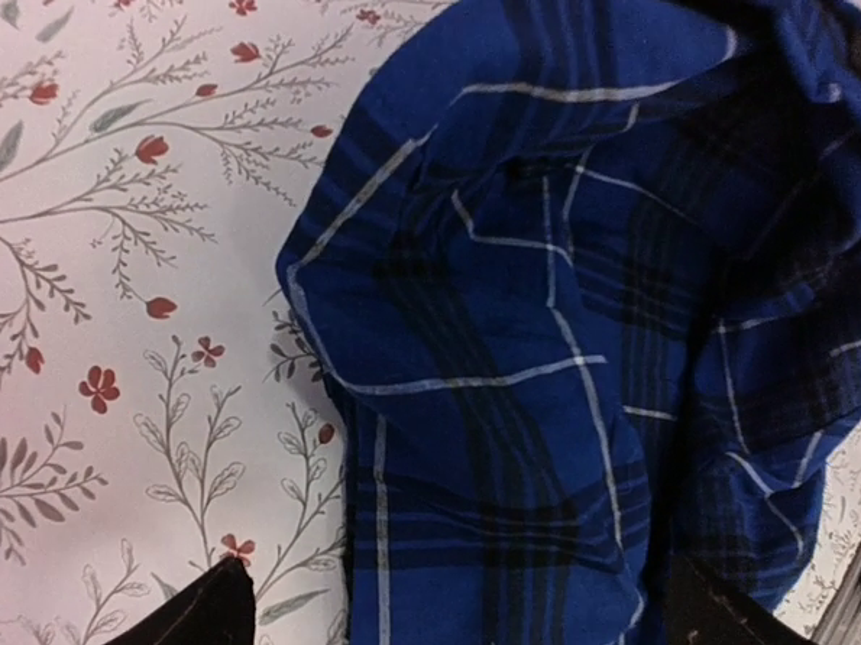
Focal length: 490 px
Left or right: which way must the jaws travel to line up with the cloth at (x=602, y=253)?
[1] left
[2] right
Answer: [2] right
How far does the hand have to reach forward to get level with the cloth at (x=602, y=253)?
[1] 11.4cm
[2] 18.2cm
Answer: [2] 18.2cm
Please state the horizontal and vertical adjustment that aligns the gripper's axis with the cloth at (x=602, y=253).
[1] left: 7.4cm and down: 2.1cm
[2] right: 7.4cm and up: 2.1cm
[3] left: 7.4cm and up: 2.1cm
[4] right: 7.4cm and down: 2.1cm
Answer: [2] right: 7.4cm and up: 2.1cm
